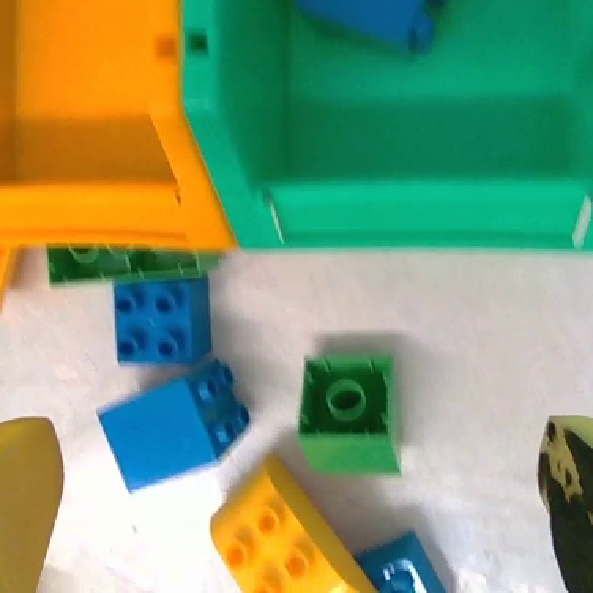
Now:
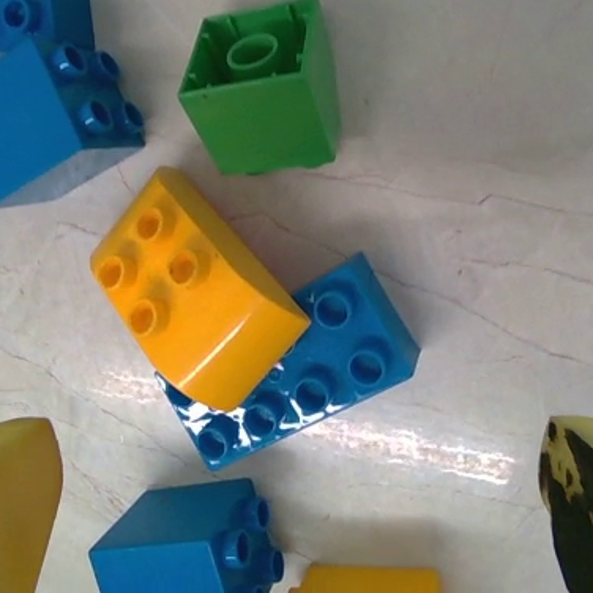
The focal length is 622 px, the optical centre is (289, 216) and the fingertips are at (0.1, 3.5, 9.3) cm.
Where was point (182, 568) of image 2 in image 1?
out of view
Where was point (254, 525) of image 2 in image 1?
out of view
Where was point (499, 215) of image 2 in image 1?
[516, 515]
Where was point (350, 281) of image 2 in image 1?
[412, 569]
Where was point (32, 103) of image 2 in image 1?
[181, 424]
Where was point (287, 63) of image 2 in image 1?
[375, 422]
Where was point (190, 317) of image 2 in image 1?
out of view
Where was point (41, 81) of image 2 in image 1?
[188, 406]
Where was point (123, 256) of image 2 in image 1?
[245, 541]
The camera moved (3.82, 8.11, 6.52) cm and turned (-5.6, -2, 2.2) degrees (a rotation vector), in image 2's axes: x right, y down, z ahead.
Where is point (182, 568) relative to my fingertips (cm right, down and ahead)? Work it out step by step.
In image 1: out of view, so can't triangulate
Depth: about 16.3 cm
Right of the camera = (x - centre x) * depth / focal length = (182 - 289) * 16.3 / 622 = -2.8 cm
Down from the camera = (y - centre y) * depth / focal length = (568 - 216) * 16.3 / 622 = 9.2 cm
From the fingertips = (right, down, depth) - fingertips = (-2.8, 9.2, 16.3) - (0.1, 3.5, 9.3) = (-2.9, 5.7, 7.0) cm
Would closing now pinch that exact spot? no
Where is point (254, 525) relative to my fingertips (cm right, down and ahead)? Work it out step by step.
In image 1: out of view, so can't triangulate
Depth: about 17.6 cm
Right of the camera = (x - centre x) * depth / focal length = (254 - 289) * 17.6 / 622 = -1.0 cm
Down from the camera = (y - centre y) * depth / focal length = (525 - 216) * 17.6 / 622 = 8.7 cm
From the fingertips = (right, down, depth) - fingertips = (-1.0, 8.7, 17.6) - (0.1, 3.5, 9.3) = (-1.1, 5.2, 8.3) cm
Would closing now pinch that exact spot? no
